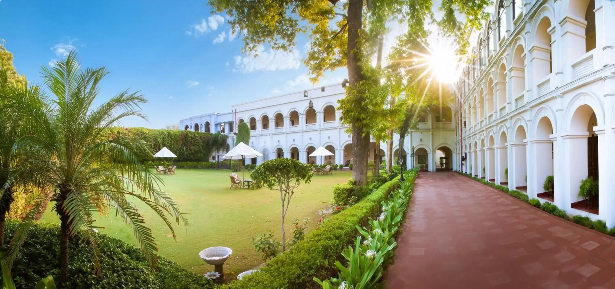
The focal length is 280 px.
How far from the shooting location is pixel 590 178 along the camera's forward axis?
620 centimetres

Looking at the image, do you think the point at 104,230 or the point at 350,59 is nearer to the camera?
the point at 104,230

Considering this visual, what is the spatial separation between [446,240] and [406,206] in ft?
10.5

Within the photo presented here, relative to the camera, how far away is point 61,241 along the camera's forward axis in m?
3.14

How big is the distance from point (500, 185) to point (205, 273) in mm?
12067

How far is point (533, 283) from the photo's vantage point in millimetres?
3398

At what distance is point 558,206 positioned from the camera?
22.6ft

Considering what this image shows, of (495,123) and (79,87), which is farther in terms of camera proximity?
(495,123)

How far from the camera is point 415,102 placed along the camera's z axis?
16.9 metres

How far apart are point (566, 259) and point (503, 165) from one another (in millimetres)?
9067

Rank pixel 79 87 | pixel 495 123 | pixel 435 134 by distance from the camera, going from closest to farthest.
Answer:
pixel 79 87, pixel 495 123, pixel 435 134

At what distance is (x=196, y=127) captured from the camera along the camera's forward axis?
144 feet

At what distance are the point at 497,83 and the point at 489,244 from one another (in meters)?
9.24

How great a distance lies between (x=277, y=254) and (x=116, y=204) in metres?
2.41

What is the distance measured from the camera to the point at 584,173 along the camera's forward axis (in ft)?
21.2

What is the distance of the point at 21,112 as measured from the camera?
3.26m

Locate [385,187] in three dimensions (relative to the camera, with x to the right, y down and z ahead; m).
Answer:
(2.59, 1.41, 9.25)

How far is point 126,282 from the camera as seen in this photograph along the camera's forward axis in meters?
3.14

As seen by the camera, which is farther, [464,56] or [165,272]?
[464,56]

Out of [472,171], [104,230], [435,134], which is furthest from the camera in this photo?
[435,134]

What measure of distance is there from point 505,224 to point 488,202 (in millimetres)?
3076

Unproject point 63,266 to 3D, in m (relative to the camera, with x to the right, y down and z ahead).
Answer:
(-2.72, 1.36, 3.12)

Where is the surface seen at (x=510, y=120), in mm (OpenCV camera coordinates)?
(7240, -851, 9969)
